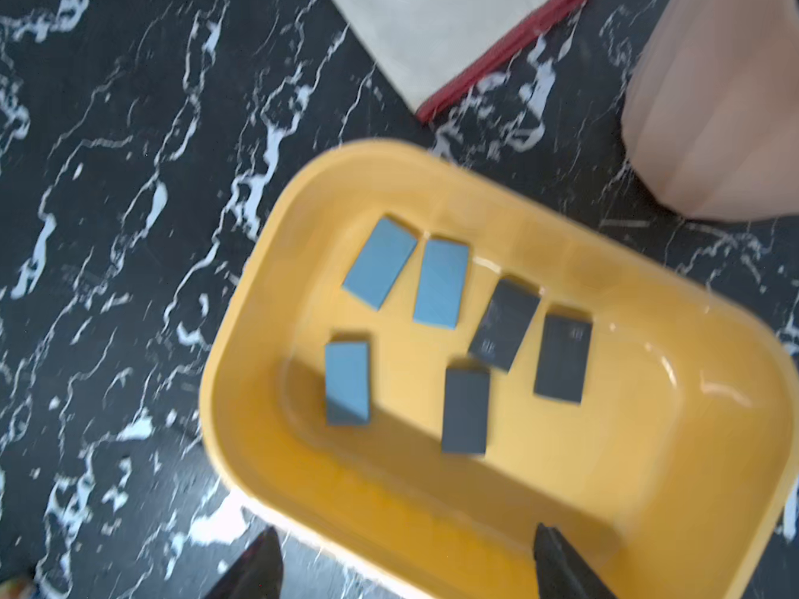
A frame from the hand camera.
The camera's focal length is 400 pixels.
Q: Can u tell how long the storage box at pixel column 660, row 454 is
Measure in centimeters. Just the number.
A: 24
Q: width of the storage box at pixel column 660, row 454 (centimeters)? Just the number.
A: 17
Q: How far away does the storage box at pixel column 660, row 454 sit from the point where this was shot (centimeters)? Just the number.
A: 22
